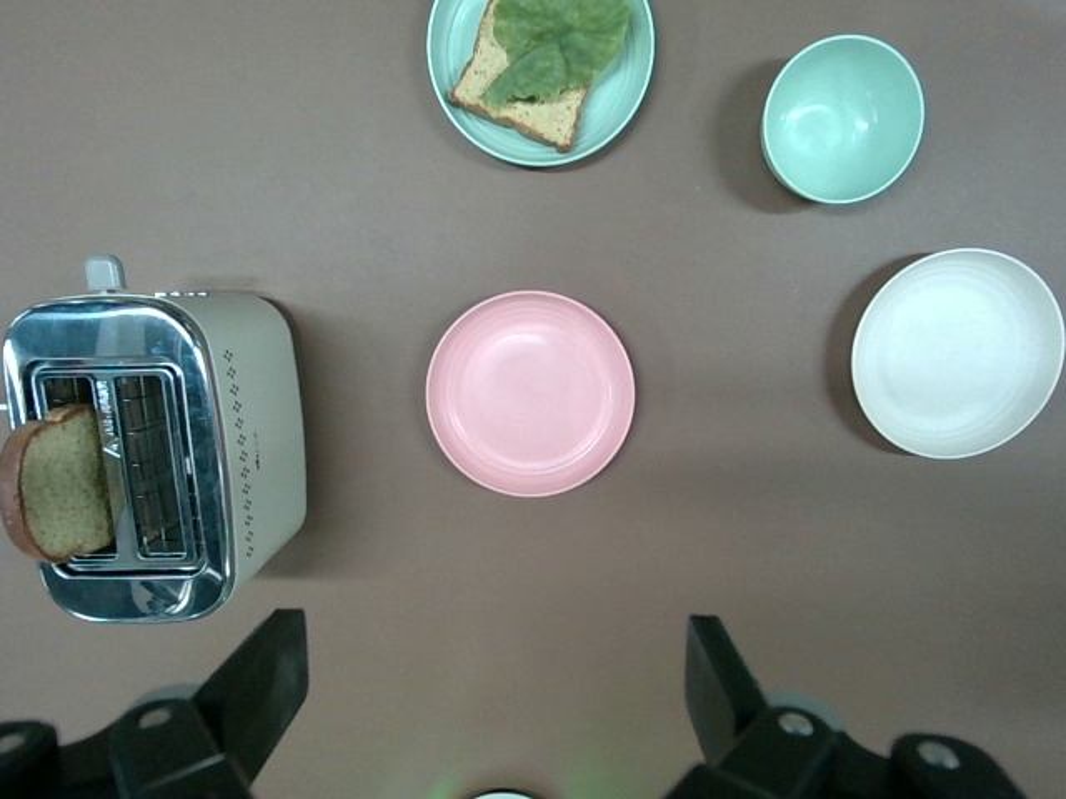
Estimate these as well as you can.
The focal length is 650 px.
In the real world, how wide is the pink plate seen at (530, 392)?
~0.200 m

what is distance between the blue plate seen at (612, 104) and the pink plate seen at (530, 392)
~0.276 m

